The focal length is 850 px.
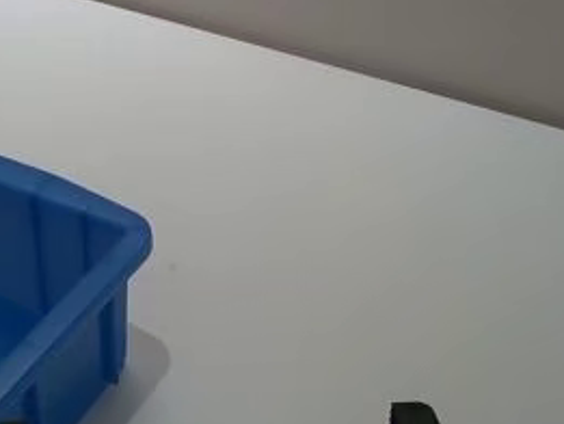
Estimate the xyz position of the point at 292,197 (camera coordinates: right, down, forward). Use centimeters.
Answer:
(0.5, -0.7, 45.4)

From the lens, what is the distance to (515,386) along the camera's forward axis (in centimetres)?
37.1

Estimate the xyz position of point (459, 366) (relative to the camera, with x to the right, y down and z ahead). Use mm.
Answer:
(75, 67, 376)

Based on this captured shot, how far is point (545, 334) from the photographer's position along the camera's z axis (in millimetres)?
397

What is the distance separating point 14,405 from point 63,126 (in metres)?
0.24

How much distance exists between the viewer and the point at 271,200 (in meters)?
0.45

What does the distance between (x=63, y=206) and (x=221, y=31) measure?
299 millimetres

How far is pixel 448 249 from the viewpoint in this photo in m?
0.43

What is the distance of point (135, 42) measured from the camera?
564mm

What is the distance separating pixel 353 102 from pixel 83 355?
28.0 centimetres

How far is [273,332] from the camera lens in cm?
37.9

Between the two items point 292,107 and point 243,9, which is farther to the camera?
point 243,9

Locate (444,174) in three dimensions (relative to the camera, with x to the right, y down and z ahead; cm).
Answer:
(8.8, -2.1, 48.4)

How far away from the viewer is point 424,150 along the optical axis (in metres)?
0.50

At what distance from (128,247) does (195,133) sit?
0.642ft

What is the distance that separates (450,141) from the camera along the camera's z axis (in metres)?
0.51

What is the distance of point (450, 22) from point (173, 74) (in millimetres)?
171

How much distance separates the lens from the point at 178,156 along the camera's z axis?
47.1 cm

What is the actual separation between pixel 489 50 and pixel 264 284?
0.22 metres
